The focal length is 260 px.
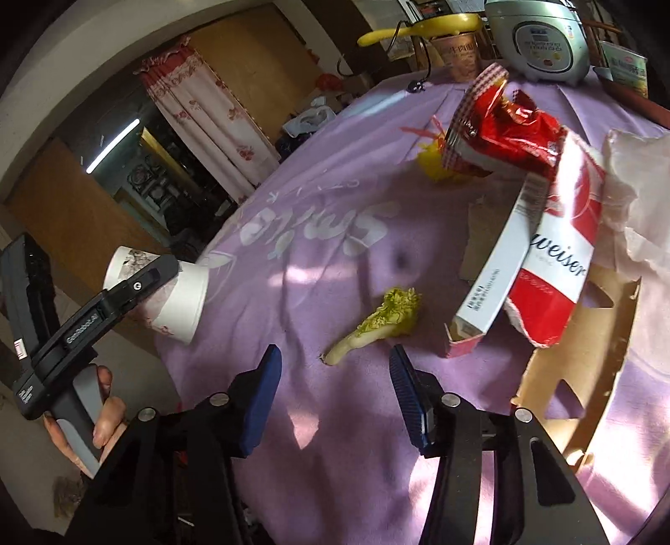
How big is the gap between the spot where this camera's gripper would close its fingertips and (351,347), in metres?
0.030

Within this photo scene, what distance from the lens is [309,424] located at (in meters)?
0.144

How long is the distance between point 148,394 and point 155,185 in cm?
453.5

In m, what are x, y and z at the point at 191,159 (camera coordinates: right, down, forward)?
(-2.196, -1.912, 3.112)

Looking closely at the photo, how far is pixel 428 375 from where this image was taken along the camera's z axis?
9.1cm

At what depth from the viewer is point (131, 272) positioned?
0.472 ft

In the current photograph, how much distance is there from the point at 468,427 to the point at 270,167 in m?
2.047

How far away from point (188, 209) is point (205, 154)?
93.33 inches

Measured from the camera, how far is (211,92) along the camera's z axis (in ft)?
4.174

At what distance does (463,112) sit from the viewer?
117mm

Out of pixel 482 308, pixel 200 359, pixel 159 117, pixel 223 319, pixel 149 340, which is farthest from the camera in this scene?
pixel 159 117

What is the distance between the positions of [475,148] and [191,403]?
309mm

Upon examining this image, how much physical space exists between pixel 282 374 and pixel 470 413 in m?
0.143

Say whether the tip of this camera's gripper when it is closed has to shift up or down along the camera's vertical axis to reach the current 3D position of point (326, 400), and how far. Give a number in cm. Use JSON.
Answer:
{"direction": "down", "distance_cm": 3.6}

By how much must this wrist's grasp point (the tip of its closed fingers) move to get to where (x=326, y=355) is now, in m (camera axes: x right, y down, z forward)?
(-0.008, 0.011, 0.041)

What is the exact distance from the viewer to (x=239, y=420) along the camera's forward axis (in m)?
0.069

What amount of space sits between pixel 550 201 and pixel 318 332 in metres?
0.173

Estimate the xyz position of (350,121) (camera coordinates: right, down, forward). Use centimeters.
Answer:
(2.9, -33.8, 45.4)

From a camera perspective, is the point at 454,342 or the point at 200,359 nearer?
the point at 454,342

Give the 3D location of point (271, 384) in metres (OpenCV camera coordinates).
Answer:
(-0.027, 0.041, 0.098)

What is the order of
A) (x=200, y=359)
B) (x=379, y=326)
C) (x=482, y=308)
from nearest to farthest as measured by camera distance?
1. (x=482, y=308)
2. (x=379, y=326)
3. (x=200, y=359)

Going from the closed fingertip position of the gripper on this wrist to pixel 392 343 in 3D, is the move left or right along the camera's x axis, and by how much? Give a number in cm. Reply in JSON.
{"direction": "right", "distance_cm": 3.3}

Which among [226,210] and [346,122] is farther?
[226,210]

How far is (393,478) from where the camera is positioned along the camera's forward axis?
0.334 ft

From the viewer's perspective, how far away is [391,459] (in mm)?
110

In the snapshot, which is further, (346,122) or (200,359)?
(346,122)

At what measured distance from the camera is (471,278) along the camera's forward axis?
0.484ft
